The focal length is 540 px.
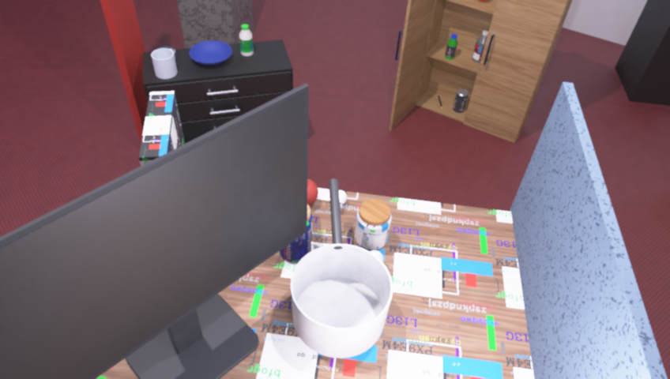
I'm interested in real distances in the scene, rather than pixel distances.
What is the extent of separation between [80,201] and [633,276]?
75.3cm

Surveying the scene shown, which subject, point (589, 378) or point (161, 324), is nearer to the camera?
point (589, 378)

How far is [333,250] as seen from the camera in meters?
1.133

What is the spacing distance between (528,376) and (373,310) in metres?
0.331

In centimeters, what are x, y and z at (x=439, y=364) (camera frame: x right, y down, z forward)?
(20.8, 34.8, 107.0)

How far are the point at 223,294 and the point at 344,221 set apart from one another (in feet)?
1.125

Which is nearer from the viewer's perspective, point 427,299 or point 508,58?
point 427,299

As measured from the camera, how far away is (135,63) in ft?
7.774

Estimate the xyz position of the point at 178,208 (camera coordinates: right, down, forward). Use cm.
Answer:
(-23.3, 2.8, 80.3)

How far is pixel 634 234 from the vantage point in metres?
2.431

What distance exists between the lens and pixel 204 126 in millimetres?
2411

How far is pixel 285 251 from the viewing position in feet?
3.937

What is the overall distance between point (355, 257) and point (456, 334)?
26.2 cm

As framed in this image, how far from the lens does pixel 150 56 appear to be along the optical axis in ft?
7.688

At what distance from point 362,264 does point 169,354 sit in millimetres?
425

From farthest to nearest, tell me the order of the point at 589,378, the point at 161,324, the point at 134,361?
1. the point at 134,361
2. the point at 161,324
3. the point at 589,378

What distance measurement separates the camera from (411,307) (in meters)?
1.158

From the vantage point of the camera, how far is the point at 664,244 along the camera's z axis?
239.9 cm

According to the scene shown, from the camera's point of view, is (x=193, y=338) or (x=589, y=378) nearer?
(x=589, y=378)

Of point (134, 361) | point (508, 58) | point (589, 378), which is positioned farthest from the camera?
point (508, 58)

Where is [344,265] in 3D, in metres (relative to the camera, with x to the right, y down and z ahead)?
(0.020, 0.166, 1.170)

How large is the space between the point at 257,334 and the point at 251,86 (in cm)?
144.7

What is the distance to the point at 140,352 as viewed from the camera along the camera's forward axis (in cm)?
104.8
